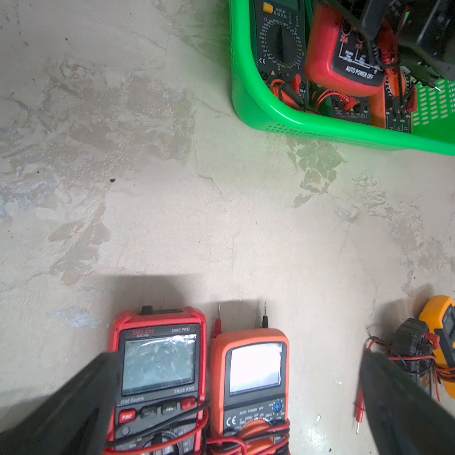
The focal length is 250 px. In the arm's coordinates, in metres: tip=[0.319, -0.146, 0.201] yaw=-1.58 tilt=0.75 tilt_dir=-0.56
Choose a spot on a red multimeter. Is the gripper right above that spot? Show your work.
Red multimeter: at (159, 340)
Where the gripper would land: (162, 300)
Error right in the picture ≈ -0.009 m
Error up in the picture ≈ -0.024 m
Picture right, in the arm's axes = (cos(yaw), sin(yaw)) = (cos(-1.58), sin(-1.58)) = (-0.009, -1.000)
Picture up, in the arm's axes = (-sin(yaw), cos(yaw)) = (1.000, -0.009)
Move = error right × picture right + error up × picture up = -0.009 × (-0.009, -1.000) + (-0.024) × (1.000, -0.009) = (-0.024, 0.009) m
Goal = tip + move = (0.319, -0.146) + (-0.024, 0.009) = (0.295, -0.137) m
Length of the move = √((-0.024)² + 0.009²) = 0.026 m
Lined up (within 0.02 m)? 0.026 ≥ 0.02, so no
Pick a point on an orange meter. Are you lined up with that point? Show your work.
Orange meter: at (250, 354)
Where the gripper would land: (162, 300)
Error right in the picture ≈ 0.076 m
Error up in the picture ≈ -0.046 m
Picture right, in the arm's axes = (cos(yaw), sin(yaw)) = (cos(-1.58), sin(-1.58)) = (-0.009, -1.000)
Picture up, in the arm's axes = (-sin(yaw), cos(yaw)) = (1.000, -0.009)
Move = error right × picture right + error up × picture up = 0.076 × (-0.009, -1.000) + (-0.046) × (1.000, -0.009) = (-0.047, -0.076) m
Goal = tip + move = (0.319, -0.146) + (-0.047, -0.076) = (0.272, -0.222) m
Length of the move = √((-0.047)² + (-0.076)²) = 0.089 m
Lined up (within 0.02 m)? 0.089 ≥ 0.02, so no
